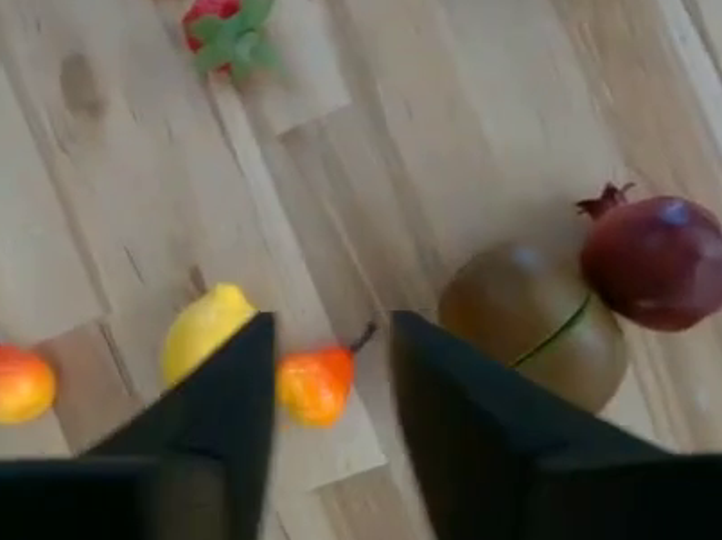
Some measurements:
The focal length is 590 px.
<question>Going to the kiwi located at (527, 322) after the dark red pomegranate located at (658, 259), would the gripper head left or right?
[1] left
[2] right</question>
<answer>[1]</answer>
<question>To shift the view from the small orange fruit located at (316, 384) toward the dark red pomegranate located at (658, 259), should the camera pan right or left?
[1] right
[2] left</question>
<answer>[1]</answer>
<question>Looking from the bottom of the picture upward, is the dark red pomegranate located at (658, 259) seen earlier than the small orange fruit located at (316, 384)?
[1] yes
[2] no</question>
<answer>[2]</answer>
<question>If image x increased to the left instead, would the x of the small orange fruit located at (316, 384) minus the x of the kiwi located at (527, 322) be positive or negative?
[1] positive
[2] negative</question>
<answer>[1]</answer>
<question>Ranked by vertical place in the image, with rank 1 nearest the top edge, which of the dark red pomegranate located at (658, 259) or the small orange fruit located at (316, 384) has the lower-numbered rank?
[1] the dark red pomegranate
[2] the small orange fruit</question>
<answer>[1]</answer>
